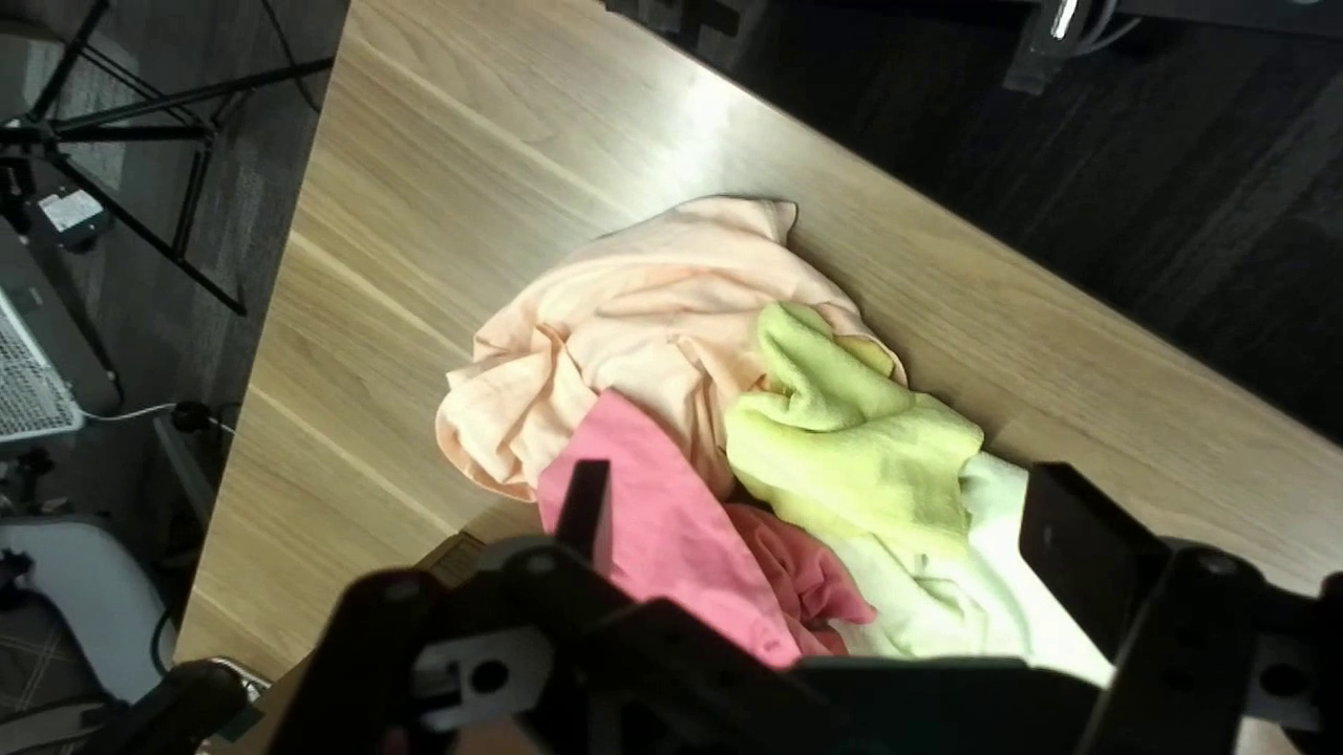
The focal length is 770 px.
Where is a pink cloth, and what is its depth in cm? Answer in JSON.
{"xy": [809, 578], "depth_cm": 51.6}
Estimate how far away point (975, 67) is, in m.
1.06
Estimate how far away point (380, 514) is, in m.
0.71
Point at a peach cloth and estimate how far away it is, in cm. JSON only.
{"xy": [632, 321], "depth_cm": 49.8}
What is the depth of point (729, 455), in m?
0.51
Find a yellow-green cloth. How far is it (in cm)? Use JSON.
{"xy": [851, 447], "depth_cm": 44.9}
